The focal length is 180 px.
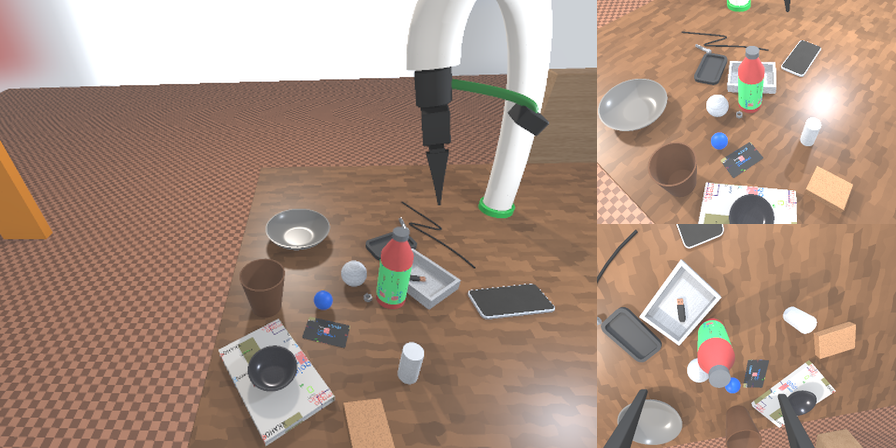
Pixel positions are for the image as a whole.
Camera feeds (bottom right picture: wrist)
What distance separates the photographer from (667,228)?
31.7 centimetres

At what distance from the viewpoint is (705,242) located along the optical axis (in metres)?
0.337

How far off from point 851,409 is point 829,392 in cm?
13.8

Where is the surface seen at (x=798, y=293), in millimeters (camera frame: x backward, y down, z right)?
(-424, -84, 98)

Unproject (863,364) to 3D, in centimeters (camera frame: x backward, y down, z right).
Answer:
(-54.7, 8.3, 29.6)

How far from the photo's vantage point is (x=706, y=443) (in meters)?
1.628

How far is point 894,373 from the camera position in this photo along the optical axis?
586 millimetres

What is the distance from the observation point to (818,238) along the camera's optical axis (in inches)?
15.46

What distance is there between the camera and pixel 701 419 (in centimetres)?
49.6

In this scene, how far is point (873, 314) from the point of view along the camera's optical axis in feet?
1.607

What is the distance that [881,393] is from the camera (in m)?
0.610

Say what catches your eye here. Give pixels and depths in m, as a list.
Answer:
- cylinder [799, 320]: 0.371 m
- ball [696, 372]: 0.374 m
- bottle [715, 351]: 0.267 m
- tray [692, 303]: 0.369 m
